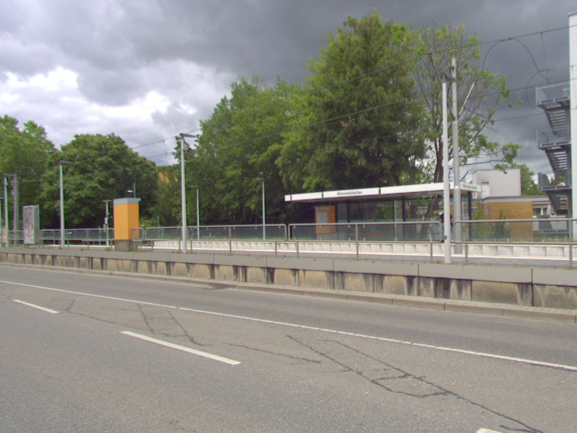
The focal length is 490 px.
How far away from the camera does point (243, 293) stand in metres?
12.5

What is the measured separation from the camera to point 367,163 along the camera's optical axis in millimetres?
26641

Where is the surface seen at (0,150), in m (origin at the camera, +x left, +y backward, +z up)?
(37.42, -66.85, 8.33)

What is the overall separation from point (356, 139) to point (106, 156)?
4836 cm

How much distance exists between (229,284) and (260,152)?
2958 centimetres

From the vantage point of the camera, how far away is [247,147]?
4247cm

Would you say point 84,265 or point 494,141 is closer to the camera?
point 84,265

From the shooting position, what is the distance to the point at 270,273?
1369 centimetres

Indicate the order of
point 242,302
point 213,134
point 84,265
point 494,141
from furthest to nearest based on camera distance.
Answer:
point 213,134
point 494,141
point 84,265
point 242,302

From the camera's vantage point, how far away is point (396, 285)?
426 inches

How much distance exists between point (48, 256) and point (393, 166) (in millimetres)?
18602

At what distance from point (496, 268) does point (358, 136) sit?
18.4 m

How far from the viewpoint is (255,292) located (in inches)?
503

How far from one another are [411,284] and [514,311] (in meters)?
2.46

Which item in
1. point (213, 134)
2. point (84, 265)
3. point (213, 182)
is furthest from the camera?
point (213, 182)

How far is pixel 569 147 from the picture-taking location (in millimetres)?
33925

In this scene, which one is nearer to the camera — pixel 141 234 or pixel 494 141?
pixel 141 234

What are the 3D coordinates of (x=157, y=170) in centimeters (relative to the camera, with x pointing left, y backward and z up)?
(1815, -6997, 627)

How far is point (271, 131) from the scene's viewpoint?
134ft

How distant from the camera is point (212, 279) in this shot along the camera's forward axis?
15067 millimetres

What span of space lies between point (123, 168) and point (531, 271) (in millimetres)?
61615

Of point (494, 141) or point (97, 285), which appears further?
point (494, 141)

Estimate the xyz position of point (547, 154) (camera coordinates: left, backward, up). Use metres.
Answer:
(-19.69, -35.65, 4.57)
